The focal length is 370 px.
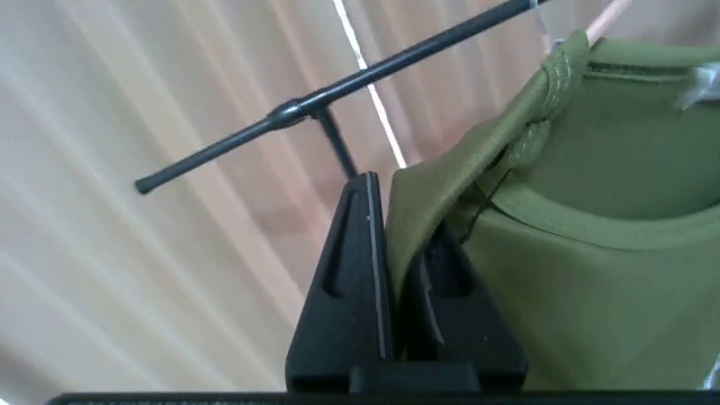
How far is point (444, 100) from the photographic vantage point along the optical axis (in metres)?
0.823

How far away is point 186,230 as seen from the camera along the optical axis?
887mm

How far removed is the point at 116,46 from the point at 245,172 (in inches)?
13.32

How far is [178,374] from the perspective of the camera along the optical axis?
1114 mm

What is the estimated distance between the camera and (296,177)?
2.842ft

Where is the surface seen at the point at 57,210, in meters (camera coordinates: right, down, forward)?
(-0.671, 0.023, 0.819)

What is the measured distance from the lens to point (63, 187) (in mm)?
797

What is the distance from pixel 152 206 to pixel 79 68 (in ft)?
1.020

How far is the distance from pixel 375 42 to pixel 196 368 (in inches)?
41.56

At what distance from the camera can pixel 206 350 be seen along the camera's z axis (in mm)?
1084

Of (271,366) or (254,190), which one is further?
(271,366)

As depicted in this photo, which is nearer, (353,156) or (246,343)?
(353,156)

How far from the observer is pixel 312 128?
814 mm

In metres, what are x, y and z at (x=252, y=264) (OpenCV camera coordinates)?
(-0.272, 0.167, 0.961)

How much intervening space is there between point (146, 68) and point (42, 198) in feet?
1.291

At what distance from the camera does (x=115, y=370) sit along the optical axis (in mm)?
1074

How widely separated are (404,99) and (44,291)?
1006 millimetres

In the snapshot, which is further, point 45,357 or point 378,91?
point 45,357

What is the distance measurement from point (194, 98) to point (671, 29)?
105.0 centimetres

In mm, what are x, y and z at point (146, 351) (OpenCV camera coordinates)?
(-607, 437, 1054)

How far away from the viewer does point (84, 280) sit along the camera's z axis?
2.996 ft
